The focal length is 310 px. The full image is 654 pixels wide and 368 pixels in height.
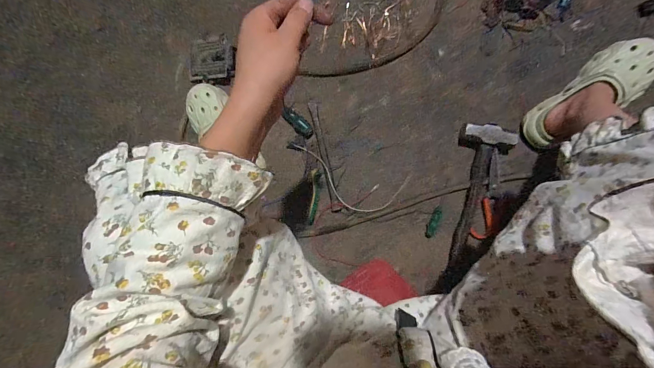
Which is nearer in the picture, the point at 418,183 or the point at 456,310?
the point at 456,310

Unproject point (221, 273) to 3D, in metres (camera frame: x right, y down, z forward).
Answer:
(-0.097, 0.082, 0.283)

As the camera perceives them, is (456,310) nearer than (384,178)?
Yes

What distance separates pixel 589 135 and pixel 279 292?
46.0cm

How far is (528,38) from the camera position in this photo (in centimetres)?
64.5

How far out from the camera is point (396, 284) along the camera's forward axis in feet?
2.025

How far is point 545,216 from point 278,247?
0.339m

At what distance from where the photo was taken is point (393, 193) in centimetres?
72.2

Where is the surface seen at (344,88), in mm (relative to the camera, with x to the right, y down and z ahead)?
(41, -223, 716)

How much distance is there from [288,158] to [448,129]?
1.233 feet

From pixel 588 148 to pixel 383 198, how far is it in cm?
39.8

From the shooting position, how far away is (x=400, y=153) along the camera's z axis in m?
0.711

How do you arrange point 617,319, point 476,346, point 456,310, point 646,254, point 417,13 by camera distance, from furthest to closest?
point 417,13, point 456,310, point 476,346, point 646,254, point 617,319

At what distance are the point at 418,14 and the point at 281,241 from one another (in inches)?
22.76

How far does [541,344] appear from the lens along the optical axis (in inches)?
12.58

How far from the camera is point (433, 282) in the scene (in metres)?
0.701

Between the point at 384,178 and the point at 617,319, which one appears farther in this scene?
the point at 384,178

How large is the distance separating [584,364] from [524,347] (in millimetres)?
55

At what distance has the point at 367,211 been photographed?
73.6 centimetres

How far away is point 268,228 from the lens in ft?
1.340

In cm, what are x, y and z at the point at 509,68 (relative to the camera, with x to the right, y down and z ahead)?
(39.1, -24.8, 65.9)

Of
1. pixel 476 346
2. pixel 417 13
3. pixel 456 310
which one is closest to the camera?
pixel 476 346

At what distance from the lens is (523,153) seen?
640mm
